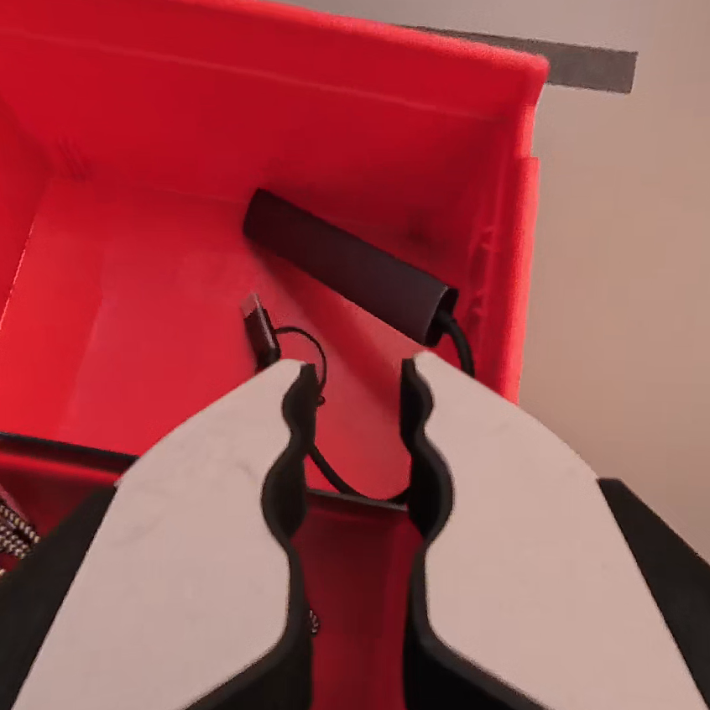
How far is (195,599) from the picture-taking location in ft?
0.250

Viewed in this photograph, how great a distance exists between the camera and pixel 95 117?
0.278 metres

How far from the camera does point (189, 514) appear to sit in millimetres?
89

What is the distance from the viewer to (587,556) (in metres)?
0.081

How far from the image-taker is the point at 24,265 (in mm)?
301

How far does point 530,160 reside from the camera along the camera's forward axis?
0.683 ft

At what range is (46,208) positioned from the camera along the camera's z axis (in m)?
0.310
